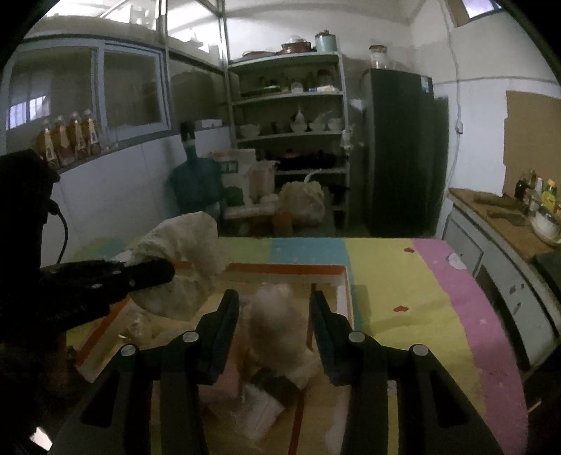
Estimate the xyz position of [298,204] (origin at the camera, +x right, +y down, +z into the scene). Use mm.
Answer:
(111, -167, 1037)

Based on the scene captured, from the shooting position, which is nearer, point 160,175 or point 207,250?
point 207,250

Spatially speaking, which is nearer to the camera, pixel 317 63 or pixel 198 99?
pixel 198 99

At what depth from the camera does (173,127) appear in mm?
1081

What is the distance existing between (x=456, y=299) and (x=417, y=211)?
1.792 metres

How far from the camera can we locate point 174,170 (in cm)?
97.4

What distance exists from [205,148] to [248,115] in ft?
2.648

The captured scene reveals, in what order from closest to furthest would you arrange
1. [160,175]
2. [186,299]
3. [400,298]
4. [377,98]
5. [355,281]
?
1. [186,299]
2. [400,298]
3. [355,281]
4. [160,175]
5. [377,98]

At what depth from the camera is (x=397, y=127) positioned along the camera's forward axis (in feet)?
4.307

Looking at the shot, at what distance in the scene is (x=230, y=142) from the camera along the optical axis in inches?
68.90

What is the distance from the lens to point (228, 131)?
1.693m

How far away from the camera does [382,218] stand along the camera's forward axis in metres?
1.724

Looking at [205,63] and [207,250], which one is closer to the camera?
[207,250]

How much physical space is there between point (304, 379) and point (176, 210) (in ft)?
3.599

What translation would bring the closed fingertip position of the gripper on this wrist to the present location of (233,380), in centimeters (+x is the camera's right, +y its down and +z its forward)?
(-3.2, 6.8, 0.2)

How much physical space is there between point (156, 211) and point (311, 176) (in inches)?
54.15

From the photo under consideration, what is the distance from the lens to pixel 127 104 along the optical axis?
700 millimetres

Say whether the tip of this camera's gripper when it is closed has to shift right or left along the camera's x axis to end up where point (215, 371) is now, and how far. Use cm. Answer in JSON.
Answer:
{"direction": "left", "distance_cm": 2.5}

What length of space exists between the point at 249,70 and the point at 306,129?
85.6 cm

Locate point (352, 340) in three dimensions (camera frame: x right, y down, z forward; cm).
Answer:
(3.1, 4.1, 7.6)

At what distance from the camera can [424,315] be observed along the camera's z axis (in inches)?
7.99

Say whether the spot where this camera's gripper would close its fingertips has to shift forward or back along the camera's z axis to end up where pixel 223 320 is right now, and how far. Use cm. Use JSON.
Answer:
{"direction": "back", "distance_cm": 3.8}

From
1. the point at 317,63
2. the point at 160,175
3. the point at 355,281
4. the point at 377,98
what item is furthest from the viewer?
the point at 317,63

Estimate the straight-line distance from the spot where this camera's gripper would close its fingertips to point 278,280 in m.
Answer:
0.156

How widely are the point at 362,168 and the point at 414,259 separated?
1786mm

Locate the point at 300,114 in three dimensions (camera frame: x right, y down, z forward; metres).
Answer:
(0.209, -1.057, 1.615)

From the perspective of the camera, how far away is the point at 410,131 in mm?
1300
